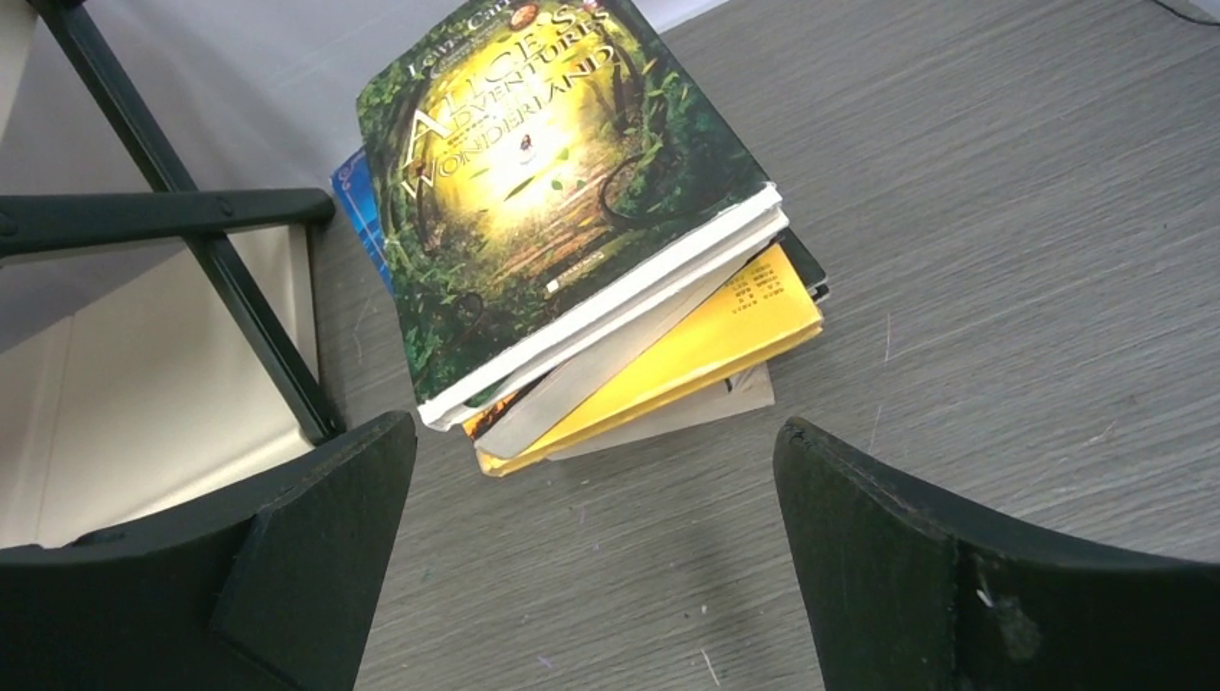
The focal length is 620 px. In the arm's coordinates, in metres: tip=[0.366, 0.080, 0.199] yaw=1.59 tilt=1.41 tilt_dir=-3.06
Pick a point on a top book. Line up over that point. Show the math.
Top book: pixel (573, 190)
Where the gripper would land: (729, 571)
Error right in the image ≈ -0.021 m
Error up in the image ≈ 0.116 m
Image right, in the arm's axes = (cos(yaw), sin(yaw)) = (cos(1.59), sin(1.59)) = (-0.019, 1.000)
Image up, in the arm's axes = (-sin(yaw), cos(yaw)) = (-1.000, -0.019)
Move = error right × image right + error up × image up = -0.021 × (-0.019, 1.000) + 0.116 × (-1.000, -0.019) = (-0.116, -0.023) m
Goal = tip + move = (0.366, 0.080) + (-0.116, -0.023) = (0.250, 0.057) m
Length of the move = √((-0.116)² + (-0.023)²) = 0.118 m
Lined up before moving (within 0.02 m)? 0.118 ≥ 0.02, so no
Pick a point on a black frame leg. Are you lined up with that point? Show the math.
Black frame leg: pixel (133, 130)
Where the gripper would land: (729, 571)
Error right in the image ≈ -0.285 m
Error up in the image ≈ 0.228 m
Image right, in the arm's axes = (cos(yaw), sin(yaw)) = (cos(1.59), sin(1.59)) = (-0.019, 1.000)
Image up, in the arm's axes = (-sin(yaw), cos(yaw)) = (-1.000, -0.019)
Move = error right × image right + error up × image up = -0.285 × (-0.019, 1.000) + 0.228 × (-1.000, -0.019) = (-0.223, -0.289) m
Goal = tip + move = (0.366, 0.080) + (-0.223, -0.289) = (0.143, -0.209) m
Length of the move = √((-0.223)² + (-0.289)²) = 0.365 m
Lined up (within 0.02 m)? 0.365 ≥ 0.02, so no
